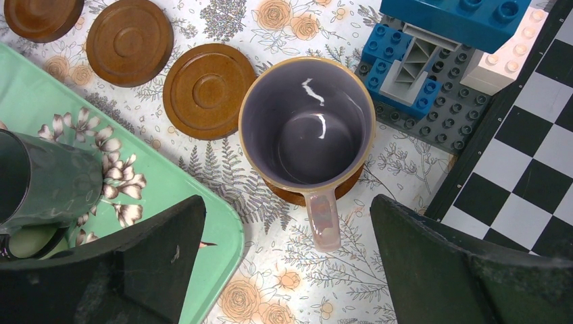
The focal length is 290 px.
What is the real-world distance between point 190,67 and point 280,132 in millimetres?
135

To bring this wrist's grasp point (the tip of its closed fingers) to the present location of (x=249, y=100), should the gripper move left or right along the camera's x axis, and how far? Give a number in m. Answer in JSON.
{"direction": "left", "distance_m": 0.025}

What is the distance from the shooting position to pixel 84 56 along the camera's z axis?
365 millimetres

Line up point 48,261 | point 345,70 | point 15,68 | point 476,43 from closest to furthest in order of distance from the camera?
point 48,261 < point 476,43 < point 345,70 < point 15,68

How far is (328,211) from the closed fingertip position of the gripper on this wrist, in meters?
0.046

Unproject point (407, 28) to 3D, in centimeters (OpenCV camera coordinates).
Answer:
(6.7, -7.8, 16.5)

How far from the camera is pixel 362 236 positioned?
0.288 metres

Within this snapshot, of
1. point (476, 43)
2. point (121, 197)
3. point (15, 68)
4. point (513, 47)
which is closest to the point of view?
point (476, 43)

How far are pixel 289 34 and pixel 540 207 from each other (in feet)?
0.958

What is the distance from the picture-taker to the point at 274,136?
27.5 cm

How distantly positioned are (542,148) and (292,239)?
0.790 ft

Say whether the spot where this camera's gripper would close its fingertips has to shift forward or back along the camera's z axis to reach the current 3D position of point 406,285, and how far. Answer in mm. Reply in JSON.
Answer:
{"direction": "back", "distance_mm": 44}

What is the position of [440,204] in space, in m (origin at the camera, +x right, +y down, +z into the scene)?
(0.136, 0.036, 0.262)

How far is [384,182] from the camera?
291mm

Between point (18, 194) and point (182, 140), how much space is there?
0.148 metres

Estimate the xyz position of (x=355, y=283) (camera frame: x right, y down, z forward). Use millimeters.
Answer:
(65, 115, 284)

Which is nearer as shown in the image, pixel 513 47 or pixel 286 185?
pixel 286 185

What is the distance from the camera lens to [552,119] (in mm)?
254

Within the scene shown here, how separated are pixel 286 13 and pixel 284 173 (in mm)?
185

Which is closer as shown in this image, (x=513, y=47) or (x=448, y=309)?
(x=448, y=309)

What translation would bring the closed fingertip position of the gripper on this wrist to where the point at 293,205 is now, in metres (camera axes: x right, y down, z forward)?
(0.005, 0.023, 0.153)

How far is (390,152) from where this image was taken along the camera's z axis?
0.293 m

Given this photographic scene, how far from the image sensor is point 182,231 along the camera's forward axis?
11.9cm

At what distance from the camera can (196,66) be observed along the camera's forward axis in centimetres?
32.9

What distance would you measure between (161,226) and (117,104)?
312mm

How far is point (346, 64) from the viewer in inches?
12.23

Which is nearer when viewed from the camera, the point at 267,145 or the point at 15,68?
the point at 267,145
